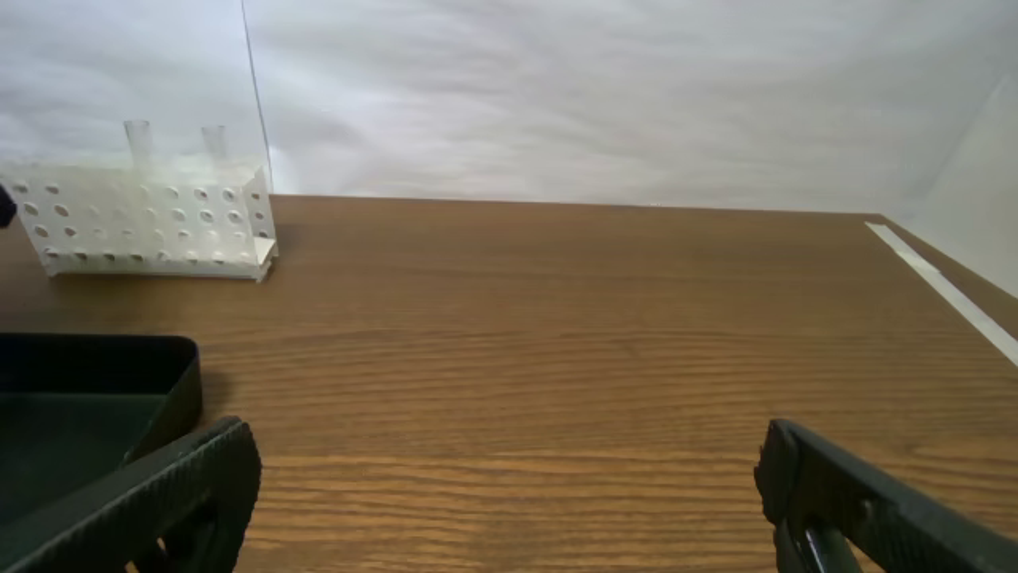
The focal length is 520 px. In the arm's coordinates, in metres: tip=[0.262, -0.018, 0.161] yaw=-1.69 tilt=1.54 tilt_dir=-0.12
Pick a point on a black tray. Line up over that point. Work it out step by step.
Black tray: at (101, 392)
Spot straight below the gripper: below the picture
Offset right in the picture ~ -0.253 m
Offset up in the picture ~ 0.175 m
Picture right, in the arm's axes = (cos(yaw), sin(yaw)) = (cos(-1.69), sin(-1.69)) = (-0.119, -0.993)
Picture up, in the arm's axes = (-sin(yaw), cos(yaw)) = (0.993, -0.119)
Move = offset right * picture right + offset up * picture up = -0.253 * (-0.119, -0.993) + 0.175 * (0.993, -0.119) = (0.204, 0.230) m
New position = tip + move = (0.262, -0.018) + (0.204, 0.230) = (0.466, 0.212) m
Distance to move = sqrt(0.204**2 + 0.230**2) = 0.307 m
Lined up before the move (within 0.02 m)? 0.307 >= 0.02, so no
